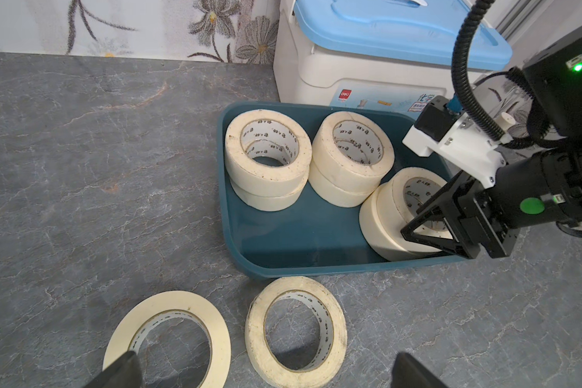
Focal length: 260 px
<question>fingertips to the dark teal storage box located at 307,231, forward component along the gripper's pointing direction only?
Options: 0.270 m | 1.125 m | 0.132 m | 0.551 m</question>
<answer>0.270 m</answer>
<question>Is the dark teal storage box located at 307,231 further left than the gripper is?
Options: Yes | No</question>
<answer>No</answer>
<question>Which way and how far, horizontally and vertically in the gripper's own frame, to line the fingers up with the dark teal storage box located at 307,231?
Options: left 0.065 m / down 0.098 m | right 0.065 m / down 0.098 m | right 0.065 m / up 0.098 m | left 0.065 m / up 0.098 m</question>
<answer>right 0.065 m / down 0.098 m</answer>
